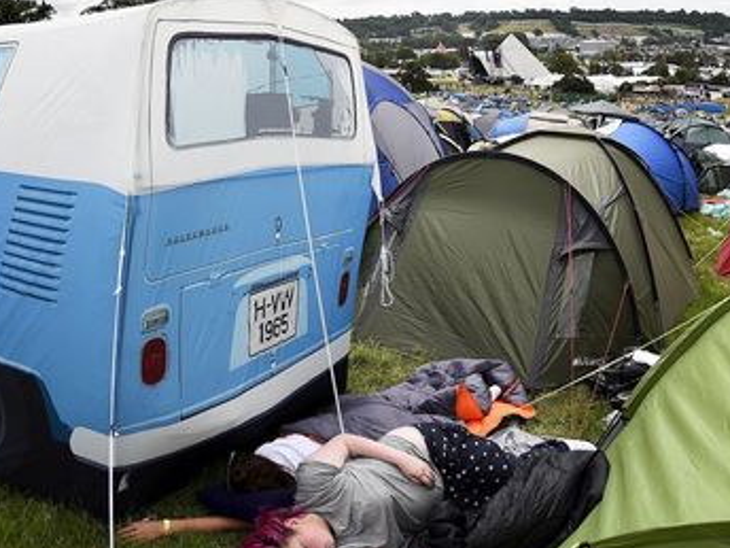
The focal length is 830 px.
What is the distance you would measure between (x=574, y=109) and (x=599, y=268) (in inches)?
1088

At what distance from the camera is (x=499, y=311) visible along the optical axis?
7130 millimetres

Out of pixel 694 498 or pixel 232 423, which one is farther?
pixel 232 423

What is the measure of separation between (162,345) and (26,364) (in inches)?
27.1

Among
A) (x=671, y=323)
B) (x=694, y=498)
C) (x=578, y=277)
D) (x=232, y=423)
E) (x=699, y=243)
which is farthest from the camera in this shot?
(x=699, y=243)

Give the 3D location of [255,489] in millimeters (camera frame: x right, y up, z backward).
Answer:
(-555, -1113, -4445)

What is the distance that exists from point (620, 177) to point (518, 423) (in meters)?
3.47

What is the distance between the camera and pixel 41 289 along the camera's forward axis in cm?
401

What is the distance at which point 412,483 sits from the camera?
14.1ft

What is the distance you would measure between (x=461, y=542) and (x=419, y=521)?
0.35m

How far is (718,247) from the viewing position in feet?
43.8

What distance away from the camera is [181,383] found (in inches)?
163

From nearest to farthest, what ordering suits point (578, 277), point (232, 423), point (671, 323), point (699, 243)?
point (232, 423)
point (578, 277)
point (671, 323)
point (699, 243)

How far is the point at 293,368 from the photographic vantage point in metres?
5.04

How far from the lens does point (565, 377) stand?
22.6ft

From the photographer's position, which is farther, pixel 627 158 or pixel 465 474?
pixel 627 158

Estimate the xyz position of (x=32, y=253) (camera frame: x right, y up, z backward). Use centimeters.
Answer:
(-155, 10, -406)

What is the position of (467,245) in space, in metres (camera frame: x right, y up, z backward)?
(0.93, 0.26, -7.34)

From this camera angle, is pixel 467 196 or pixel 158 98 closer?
pixel 158 98

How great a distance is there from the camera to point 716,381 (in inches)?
136

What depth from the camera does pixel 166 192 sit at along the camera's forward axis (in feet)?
12.5

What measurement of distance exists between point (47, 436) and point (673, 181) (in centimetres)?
1609

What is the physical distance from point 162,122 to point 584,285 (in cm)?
431
